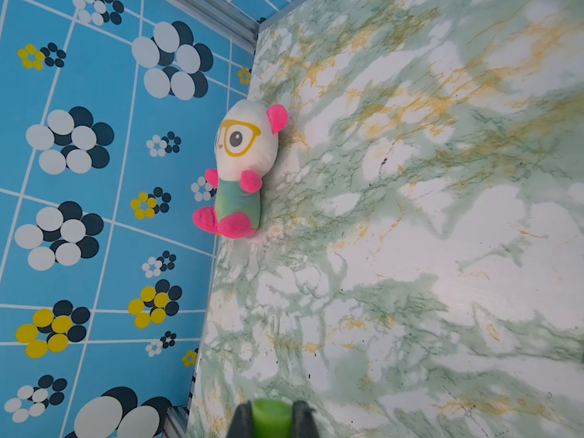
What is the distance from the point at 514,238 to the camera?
25.6 centimetres

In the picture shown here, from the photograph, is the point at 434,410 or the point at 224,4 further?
the point at 224,4

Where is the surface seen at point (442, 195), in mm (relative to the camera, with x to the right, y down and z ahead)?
(132, -19, 303)

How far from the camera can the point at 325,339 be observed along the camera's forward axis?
1.206 feet

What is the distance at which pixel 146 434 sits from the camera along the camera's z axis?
60.0 centimetres

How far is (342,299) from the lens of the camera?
0.361m

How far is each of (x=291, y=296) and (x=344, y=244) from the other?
0.339 ft

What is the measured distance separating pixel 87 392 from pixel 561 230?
0.669 metres

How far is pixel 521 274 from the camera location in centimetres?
24.8

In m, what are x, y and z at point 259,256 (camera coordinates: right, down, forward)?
(-0.049, 0.053, 0.488)

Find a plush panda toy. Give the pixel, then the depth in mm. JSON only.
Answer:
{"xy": [242, 167], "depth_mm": 457}

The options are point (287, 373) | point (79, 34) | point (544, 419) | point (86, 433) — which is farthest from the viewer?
point (86, 433)

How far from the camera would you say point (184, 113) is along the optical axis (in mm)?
609

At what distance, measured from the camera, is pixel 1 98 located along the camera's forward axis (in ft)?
1.429

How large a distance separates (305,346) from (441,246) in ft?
0.621

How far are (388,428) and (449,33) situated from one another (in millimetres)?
349

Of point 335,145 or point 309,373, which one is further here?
point 335,145

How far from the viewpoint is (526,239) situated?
251 millimetres
